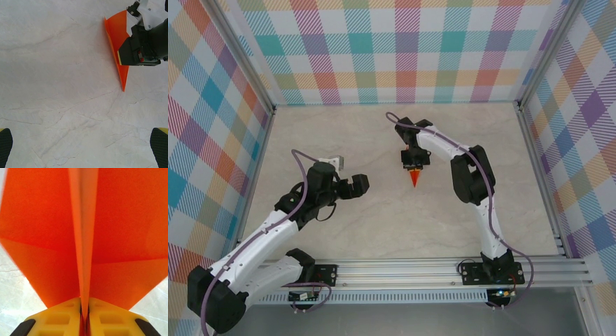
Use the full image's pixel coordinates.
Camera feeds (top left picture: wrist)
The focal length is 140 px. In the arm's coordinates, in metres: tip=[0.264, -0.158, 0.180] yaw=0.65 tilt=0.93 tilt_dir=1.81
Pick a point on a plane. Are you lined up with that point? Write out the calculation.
Plane: pixel (115, 34)
Where the gripper would land if lowered vertically: (33, 136)
Error right in the image ≈ 0.167 m
Error up in the image ≈ 0.236 m
Image right, in the arm's axes = (cos(yaw), sin(yaw)) = (cos(0.65), sin(0.65)) = (0.796, 0.605)
Image up, in the arm's axes = (-sin(yaw), cos(yaw)) = (-0.605, 0.796)
Move = error right × image right + error up × image up = 0.167 × (0.796, 0.605) + 0.236 × (-0.605, 0.796) = (-0.010, 0.289) m
New position = tip + move = (0.264, -0.158) + (-0.010, 0.289) = (0.254, 0.131) m
Length of the move = √((-0.010)² + 0.289²) = 0.289 m
Lined up (within 0.02 m)? 0.289 ≥ 0.02, so no
